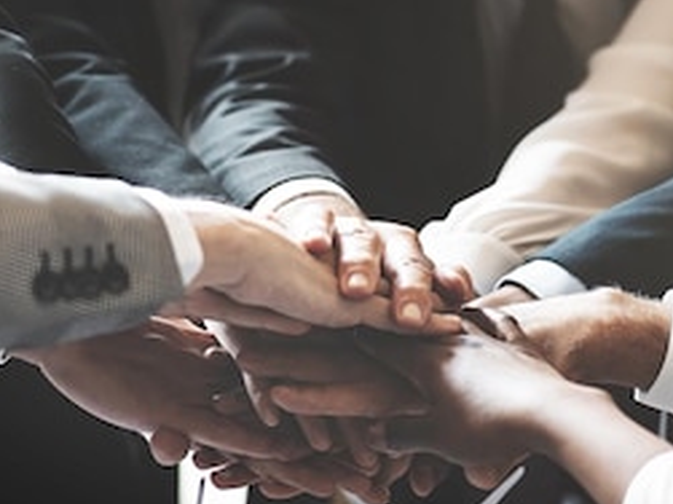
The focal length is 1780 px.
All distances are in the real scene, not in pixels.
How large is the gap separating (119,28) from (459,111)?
1.09 feet

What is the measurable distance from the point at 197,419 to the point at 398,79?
17.4 inches

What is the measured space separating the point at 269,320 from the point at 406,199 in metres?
0.36

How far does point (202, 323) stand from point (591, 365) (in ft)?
0.97

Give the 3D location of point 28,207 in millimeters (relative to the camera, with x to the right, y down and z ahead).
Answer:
(-170, -24, 978)

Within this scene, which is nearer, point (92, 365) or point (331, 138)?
point (92, 365)

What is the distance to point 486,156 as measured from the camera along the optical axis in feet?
5.37

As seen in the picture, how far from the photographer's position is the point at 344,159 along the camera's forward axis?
5.13ft

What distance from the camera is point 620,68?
170 centimetres

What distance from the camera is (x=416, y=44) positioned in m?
1.64

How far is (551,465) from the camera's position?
5.58 feet

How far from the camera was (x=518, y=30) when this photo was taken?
1.69 metres

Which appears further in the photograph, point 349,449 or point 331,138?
point 331,138

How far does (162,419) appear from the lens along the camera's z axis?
1325mm

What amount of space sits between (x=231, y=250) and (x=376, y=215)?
0.41 meters

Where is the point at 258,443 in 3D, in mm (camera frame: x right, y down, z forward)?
(-59, 145, 1335)

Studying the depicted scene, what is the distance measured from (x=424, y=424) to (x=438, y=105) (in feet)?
1.47

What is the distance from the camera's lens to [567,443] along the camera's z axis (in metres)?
1.09

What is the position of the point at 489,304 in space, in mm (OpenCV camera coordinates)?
(122, 42, 1428)

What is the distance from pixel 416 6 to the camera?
1644 mm

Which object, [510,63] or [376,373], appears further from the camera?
[510,63]
